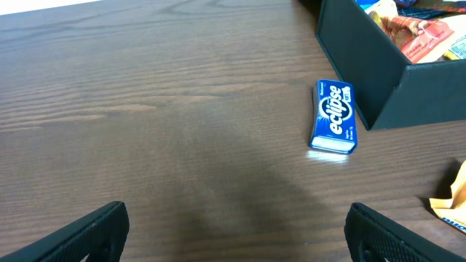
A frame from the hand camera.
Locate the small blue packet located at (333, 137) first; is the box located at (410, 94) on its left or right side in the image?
Right
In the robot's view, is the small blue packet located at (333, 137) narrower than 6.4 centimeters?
Yes
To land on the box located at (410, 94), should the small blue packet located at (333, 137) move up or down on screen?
Up
